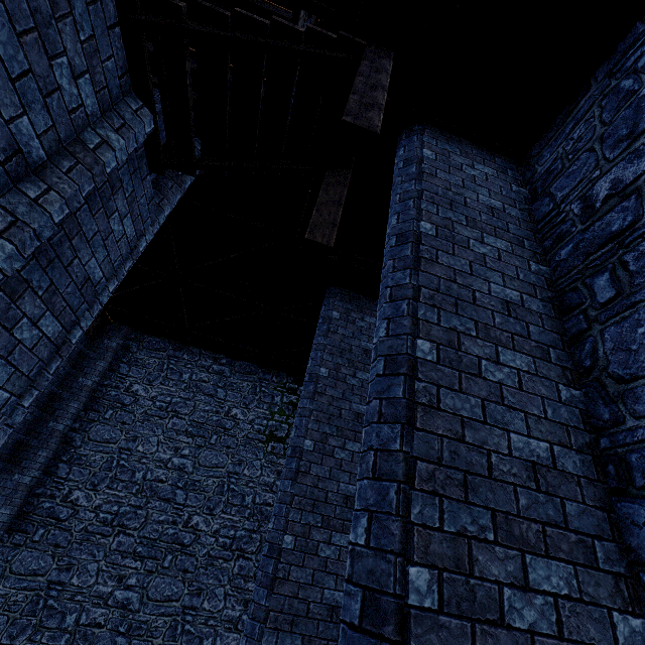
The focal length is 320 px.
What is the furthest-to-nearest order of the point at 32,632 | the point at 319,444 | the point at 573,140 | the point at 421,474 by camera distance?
the point at 32,632 > the point at 319,444 > the point at 573,140 > the point at 421,474

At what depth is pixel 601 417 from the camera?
2596 mm

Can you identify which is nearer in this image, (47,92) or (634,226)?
(47,92)

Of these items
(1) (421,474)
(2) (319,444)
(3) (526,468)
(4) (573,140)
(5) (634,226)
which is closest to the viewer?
(1) (421,474)

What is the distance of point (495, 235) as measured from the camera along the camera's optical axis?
12.1ft

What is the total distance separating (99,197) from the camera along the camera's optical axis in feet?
10.8

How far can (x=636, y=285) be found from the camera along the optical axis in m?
2.65

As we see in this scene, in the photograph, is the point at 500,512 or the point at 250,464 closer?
the point at 500,512

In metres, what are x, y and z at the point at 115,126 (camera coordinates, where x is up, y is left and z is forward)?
(1.88, 1.98, 3.09)

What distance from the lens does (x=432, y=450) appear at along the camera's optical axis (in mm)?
2166

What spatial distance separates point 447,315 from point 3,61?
3.59 m

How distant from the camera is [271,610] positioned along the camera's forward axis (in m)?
4.65

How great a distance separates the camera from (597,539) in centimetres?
216

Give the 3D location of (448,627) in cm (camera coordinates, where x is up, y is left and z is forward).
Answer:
(-160, -66, 169)

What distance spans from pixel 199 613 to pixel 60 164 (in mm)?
11322

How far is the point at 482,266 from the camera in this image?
10.9ft

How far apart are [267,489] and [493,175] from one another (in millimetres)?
10849

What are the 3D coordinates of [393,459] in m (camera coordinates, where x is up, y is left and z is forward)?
(-0.91, -0.47, 2.14)

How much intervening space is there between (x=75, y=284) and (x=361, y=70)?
3.81m

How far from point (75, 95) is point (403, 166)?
3.46 meters

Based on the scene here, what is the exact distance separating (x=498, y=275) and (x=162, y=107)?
4111 mm

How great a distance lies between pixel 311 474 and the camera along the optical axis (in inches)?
225

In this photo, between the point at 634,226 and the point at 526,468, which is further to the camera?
the point at 634,226
